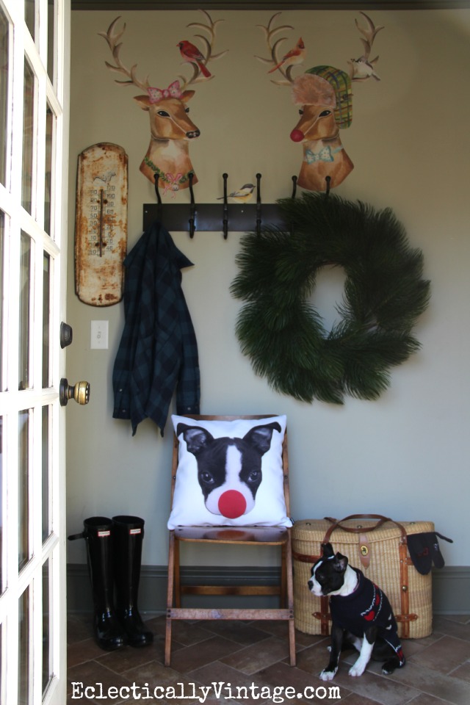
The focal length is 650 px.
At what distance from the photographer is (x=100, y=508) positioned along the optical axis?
115 inches

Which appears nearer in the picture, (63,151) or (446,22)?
(63,151)

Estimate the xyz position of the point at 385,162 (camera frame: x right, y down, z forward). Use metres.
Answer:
(0.69, -0.87, 2.97)

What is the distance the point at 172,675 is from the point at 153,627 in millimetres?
442

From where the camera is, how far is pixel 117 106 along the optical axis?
9.74 ft

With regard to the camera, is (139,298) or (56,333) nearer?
(56,333)

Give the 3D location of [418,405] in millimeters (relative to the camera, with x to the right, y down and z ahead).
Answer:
(833, 242, 2945)

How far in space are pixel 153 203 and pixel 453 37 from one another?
5.15 feet

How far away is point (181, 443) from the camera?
2691 mm

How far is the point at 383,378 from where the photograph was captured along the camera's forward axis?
2887mm

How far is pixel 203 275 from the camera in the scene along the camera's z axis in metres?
2.96

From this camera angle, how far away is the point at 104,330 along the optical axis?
9.64ft

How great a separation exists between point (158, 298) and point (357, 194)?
3.38 ft

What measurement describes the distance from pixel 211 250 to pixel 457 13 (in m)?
1.57

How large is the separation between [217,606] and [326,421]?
3.13ft

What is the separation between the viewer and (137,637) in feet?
8.28

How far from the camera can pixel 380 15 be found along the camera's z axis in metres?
2.97

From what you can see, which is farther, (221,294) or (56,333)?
(221,294)

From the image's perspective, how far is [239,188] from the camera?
2.96 m

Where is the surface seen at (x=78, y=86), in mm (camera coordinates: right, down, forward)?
(-715, -1215, 2955)

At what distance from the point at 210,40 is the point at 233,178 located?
0.64 meters
